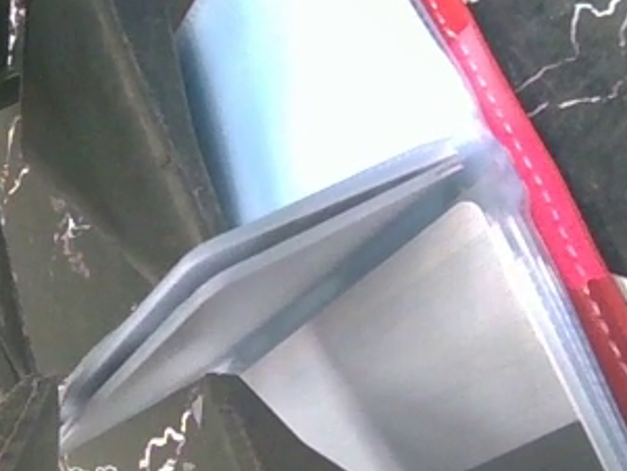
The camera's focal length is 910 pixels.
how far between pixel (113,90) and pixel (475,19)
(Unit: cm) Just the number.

7.1

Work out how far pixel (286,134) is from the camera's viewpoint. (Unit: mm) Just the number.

183

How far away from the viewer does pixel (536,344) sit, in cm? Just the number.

14.3

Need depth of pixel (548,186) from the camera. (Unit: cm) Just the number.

13.9

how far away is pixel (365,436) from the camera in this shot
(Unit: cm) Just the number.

17.2

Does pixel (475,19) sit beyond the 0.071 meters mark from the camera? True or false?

True.

